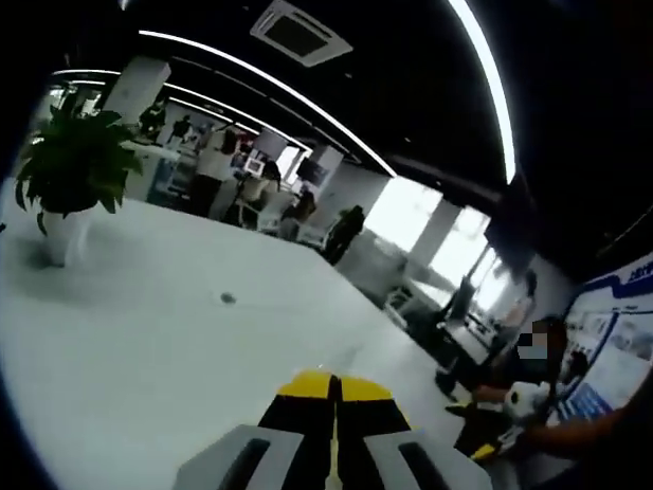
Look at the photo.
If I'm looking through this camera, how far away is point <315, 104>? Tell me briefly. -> Looking through the camera, point <315, 104> is about 139.9 inches away.
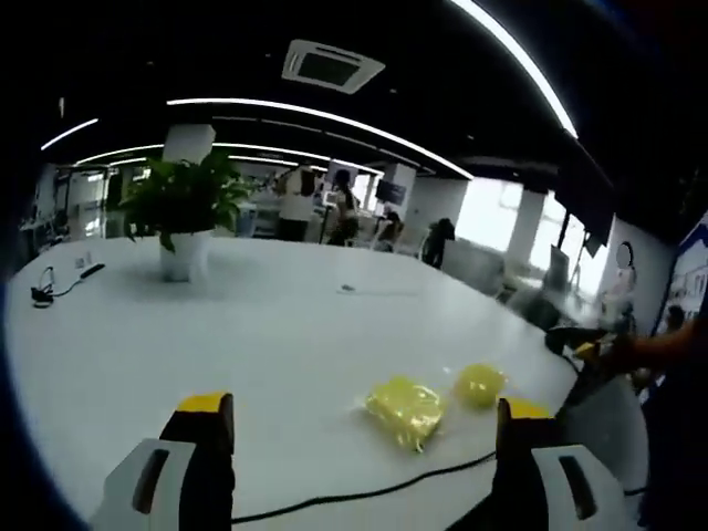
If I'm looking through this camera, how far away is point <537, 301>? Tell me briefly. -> Looking through the camera, point <537, 301> is about 34.6 inches away.
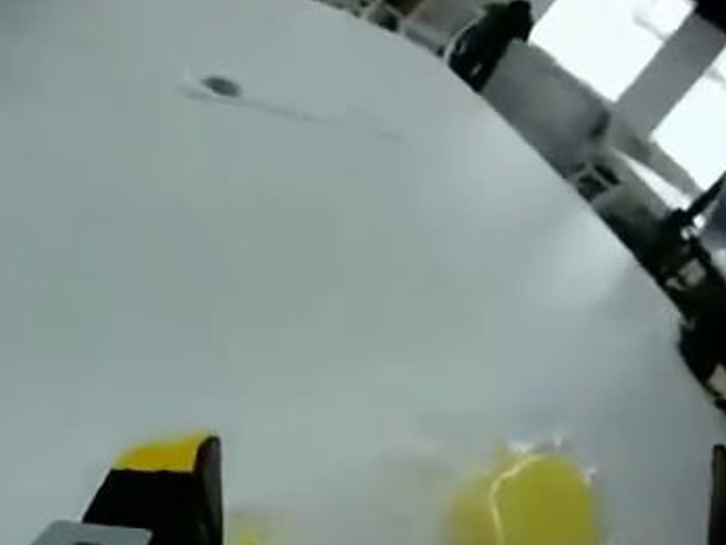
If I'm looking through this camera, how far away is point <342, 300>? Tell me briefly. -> Looking through the camera, point <342, 300> is about 11.5 inches away.
